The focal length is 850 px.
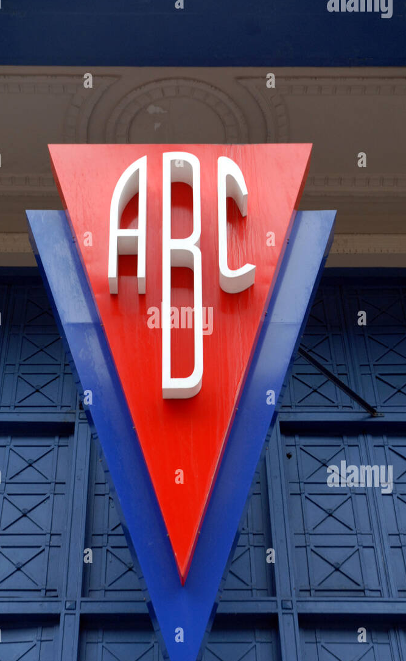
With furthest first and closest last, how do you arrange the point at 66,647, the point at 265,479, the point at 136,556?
the point at 265,479 > the point at 66,647 > the point at 136,556

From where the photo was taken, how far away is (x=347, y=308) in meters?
7.45

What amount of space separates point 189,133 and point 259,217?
233 cm

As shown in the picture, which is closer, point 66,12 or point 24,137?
point 66,12

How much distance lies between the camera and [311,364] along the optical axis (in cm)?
705

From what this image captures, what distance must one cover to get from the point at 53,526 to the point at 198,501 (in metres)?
2.21

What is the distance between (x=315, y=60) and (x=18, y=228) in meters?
3.00

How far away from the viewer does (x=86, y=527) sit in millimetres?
6086

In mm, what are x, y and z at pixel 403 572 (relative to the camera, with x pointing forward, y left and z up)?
(6012, -1415, -1703)

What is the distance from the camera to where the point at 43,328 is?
7.18 m

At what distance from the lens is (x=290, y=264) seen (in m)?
5.33

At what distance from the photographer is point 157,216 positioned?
543cm

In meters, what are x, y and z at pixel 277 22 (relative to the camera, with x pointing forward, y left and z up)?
(6.27, -0.54, 2.24)

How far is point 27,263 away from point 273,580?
3.53 m

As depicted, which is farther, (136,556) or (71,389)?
(71,389)

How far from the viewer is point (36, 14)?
6149 mm

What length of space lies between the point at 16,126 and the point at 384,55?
311cm

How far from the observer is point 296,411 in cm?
676

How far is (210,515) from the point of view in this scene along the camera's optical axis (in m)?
4.26

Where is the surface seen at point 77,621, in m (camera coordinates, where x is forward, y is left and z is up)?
(5.57, 0.83, -1.92)

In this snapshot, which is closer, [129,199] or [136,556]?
[136,556]

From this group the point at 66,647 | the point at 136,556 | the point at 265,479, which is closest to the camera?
the point at 136,556

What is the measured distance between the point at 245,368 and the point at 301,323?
1.64 feet
